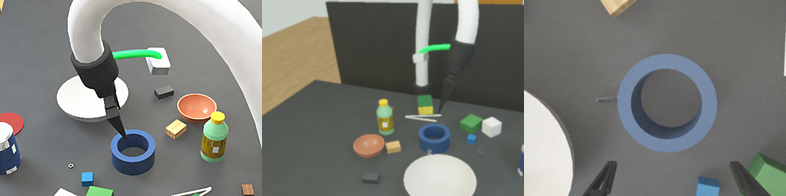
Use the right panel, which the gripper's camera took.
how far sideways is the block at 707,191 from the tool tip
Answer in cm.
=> right by 5
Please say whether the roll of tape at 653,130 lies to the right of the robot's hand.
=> no
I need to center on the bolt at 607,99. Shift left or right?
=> left
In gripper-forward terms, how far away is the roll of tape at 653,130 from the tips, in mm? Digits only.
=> 108
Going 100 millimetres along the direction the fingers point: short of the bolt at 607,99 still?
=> yes
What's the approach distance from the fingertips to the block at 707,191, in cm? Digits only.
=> 9
